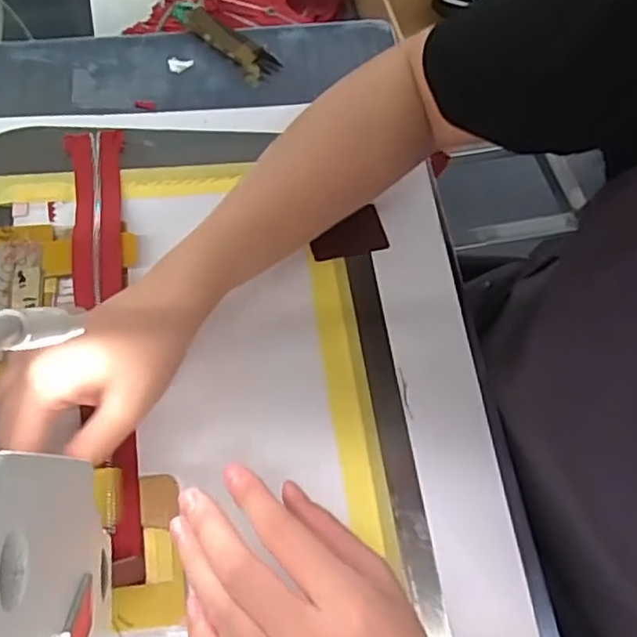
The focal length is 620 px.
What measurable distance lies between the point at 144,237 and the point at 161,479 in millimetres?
154

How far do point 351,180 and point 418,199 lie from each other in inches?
3.25

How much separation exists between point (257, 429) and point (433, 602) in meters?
0.126

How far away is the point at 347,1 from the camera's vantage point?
0.856 m

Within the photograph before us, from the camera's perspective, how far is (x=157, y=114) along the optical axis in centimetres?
43.6

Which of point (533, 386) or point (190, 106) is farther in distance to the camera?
point (190, 106)

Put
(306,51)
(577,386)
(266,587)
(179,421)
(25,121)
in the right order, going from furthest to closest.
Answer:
1. (306,51)
2. (25,121)
3. (179,421)
4. (577,386)
5. (266,587)

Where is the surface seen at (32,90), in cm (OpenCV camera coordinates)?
(-21.5, -17.3, 42.2)

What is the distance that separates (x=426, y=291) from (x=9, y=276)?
27.1 centimetres

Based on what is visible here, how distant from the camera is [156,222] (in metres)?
0.406

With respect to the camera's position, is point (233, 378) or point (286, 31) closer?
point (233, 378)

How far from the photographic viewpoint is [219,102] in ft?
1.483

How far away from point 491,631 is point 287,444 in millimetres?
137

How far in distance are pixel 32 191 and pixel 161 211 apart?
3.63 inches

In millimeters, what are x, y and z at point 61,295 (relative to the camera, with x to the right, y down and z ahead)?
(-165, -14, 377)

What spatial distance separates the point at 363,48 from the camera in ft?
1.586

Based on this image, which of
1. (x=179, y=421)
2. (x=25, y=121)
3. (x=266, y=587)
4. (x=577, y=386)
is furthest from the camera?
(x=25, y=121)

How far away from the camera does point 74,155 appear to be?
16.04 inches

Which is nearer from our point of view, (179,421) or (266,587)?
(266,587)

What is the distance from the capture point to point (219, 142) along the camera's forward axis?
437 mm

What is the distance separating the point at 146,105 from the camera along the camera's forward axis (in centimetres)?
43.8

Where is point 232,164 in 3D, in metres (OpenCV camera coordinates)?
(-0.062, -0.112, 0.432)

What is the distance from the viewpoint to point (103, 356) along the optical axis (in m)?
0.289
